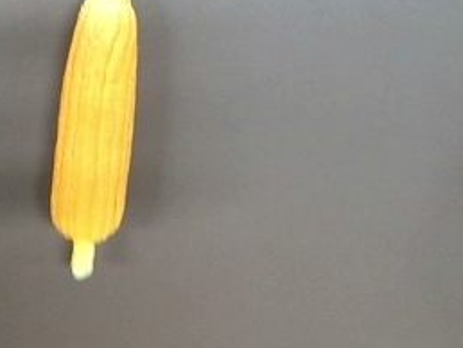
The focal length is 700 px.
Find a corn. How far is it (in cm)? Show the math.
Location: (96, 103)
Endpoints: (60, 113), (134, 120)
Size in the image = √((134 - 60)² + (120 - 113)²) = 74 px
True size ≈ 4.6 cm
Depth = focal length × true size / size in the image = 700 × 4.6 / 74 = 43.5 cm
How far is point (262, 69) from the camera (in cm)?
45.8
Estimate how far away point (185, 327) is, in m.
0.508
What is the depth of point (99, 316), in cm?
50.8
